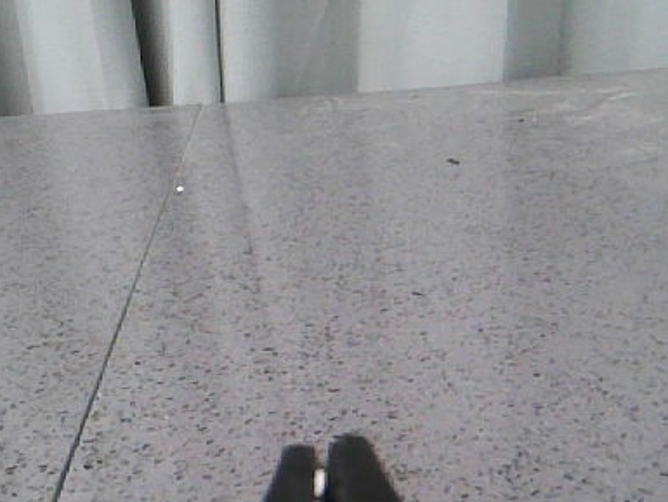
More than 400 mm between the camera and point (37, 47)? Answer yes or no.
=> yes
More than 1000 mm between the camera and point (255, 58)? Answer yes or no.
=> no
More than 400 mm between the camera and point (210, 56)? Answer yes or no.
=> yes
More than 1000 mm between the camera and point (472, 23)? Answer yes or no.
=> no
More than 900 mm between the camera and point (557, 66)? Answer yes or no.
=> no
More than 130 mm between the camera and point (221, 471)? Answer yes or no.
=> yes
